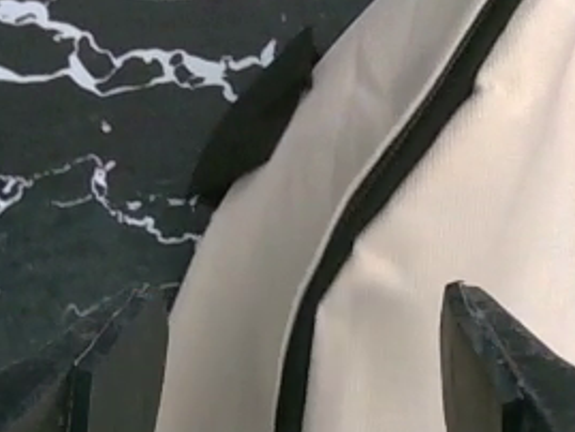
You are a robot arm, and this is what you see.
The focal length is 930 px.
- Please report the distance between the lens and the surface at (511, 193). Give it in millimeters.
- Roughly 209 millimeters.
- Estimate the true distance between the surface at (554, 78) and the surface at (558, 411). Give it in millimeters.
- The distance is about 136 millimeters.
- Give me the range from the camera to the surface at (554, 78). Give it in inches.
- That's 8.2 inches.
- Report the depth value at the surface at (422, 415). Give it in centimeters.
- 20.1 centimeters, roughly.
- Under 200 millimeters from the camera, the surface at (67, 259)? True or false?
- false
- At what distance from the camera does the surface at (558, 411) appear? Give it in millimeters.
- 87 millimeters from the camera.
